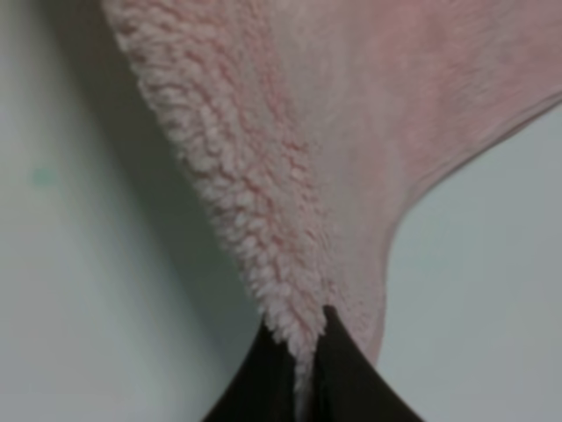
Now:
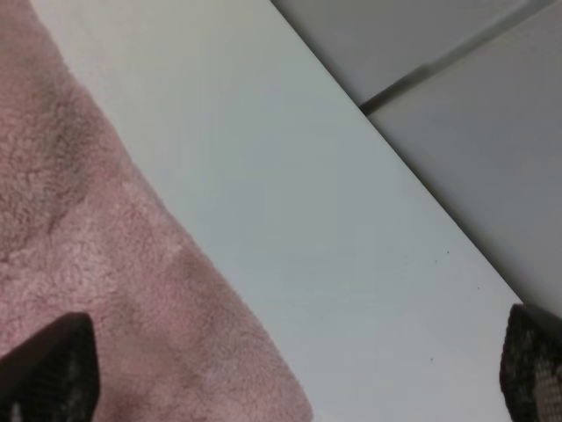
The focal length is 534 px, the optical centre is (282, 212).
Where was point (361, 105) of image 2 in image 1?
out of view
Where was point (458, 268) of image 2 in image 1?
out of view
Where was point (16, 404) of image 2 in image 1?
on the gripper
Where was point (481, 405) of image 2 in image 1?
out of view
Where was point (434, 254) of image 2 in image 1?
out of view
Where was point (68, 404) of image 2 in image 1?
on the gripper
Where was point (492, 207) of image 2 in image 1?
out of view
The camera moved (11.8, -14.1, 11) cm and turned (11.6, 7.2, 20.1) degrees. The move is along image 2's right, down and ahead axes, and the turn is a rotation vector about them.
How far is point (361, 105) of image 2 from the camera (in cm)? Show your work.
Same point in image 1: out of view, so can't triangulate
Estimated depth ≈ 28.0 cm
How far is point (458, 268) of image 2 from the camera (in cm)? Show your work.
Same point in image 1: out of view, so can't triangulate
Estimated depth ≈ 28.4 cm
